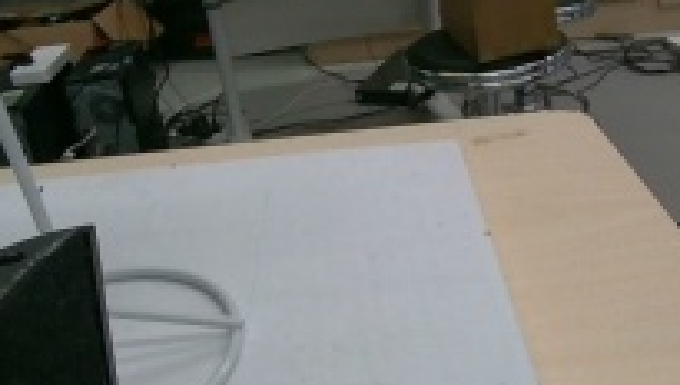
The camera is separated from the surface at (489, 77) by 1.28 metres.
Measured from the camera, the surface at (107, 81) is 1.79 metres away.
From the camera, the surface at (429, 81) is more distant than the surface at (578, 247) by 0.95 metres.
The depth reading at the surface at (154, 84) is 2.03 metres.
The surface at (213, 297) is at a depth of 0.36 metres.
